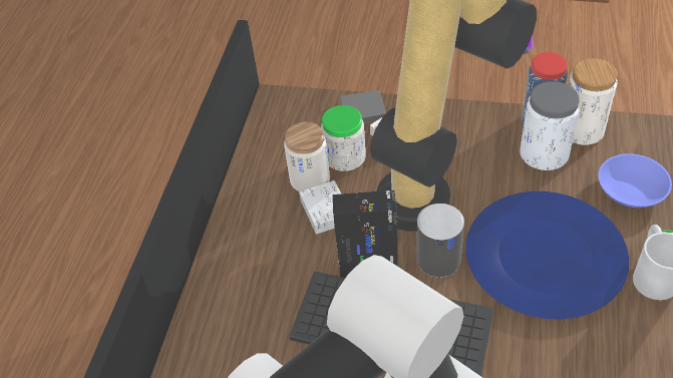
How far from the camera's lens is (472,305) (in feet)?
4.179

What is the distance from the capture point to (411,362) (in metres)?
0.788

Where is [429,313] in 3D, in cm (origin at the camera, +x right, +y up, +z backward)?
(9.3, -12.4, -79.8)

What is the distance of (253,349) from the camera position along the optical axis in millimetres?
1264

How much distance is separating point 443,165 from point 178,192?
1.431 feet

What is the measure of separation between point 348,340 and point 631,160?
32.45 inches

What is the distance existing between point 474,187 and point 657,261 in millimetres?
332

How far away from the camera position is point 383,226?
1.242m

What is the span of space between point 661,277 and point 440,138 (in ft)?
1.308

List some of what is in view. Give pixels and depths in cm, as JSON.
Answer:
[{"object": "box", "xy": [366, 105], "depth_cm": 158.7}, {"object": "jar", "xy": [550, 125], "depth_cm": 138.0}]

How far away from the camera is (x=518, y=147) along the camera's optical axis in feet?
4.960

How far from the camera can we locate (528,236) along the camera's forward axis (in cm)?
136.9

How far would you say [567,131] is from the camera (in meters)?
1.395

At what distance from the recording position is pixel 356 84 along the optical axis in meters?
2.600

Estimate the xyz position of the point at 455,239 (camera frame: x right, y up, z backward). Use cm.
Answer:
(18.7, -7.9, -125.9)
